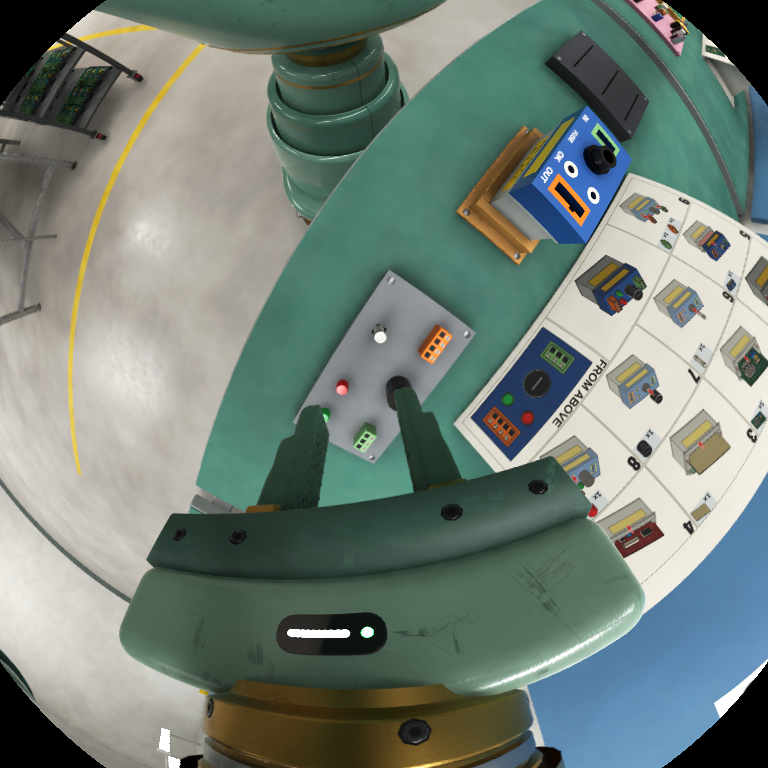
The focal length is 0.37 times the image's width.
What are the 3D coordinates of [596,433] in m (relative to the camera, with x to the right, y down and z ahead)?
(0.195, 0.045, 0.209)

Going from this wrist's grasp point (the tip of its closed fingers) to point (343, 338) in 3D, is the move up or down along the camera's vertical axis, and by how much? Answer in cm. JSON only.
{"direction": "up", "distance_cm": 5.8}

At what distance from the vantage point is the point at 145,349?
1073 millimetres

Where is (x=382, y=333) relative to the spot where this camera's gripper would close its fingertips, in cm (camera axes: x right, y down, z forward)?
(1.1, -5.8, 8.6)

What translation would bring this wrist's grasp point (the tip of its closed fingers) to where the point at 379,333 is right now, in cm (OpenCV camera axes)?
(0.9, -5.8, 8.5)

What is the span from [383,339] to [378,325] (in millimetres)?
29

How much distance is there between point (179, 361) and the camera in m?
1.116

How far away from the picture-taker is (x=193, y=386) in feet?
3.840

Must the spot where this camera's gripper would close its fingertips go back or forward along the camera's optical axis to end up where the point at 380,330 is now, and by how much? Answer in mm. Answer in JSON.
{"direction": "forward", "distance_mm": 89}

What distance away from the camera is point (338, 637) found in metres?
0.032

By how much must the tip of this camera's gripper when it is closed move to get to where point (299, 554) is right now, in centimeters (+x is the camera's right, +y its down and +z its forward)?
(-0.5, 2.0, -10.1)

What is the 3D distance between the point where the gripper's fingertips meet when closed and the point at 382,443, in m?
0.168

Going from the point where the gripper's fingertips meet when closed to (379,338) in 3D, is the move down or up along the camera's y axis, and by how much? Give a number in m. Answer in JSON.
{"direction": "up", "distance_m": 0.054}

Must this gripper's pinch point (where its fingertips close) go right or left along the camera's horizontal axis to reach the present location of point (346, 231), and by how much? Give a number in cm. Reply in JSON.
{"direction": "left", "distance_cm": 2.2}

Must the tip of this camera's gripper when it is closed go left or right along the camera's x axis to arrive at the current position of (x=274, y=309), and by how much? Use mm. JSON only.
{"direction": "left", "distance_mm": 96}

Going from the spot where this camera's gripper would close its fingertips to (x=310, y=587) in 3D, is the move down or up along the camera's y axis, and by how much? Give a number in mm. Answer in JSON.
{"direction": "down", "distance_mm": 23}

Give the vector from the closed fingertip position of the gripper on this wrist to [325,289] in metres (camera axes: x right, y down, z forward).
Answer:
(-0.043, -0.105, 0.107)

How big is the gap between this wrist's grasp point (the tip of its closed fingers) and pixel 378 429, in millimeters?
157
